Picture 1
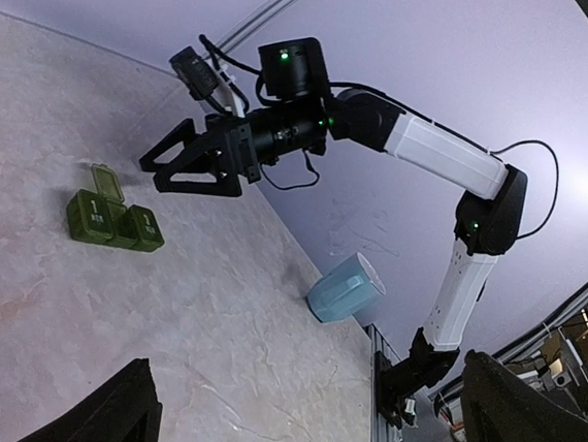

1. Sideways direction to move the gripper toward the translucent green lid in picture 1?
Left.
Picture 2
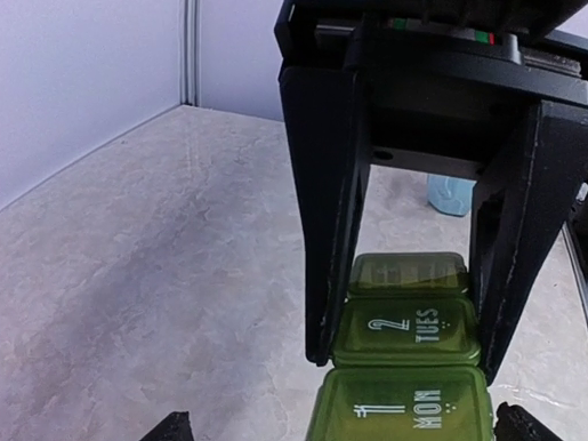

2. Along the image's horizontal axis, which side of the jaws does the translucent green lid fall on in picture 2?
Right.
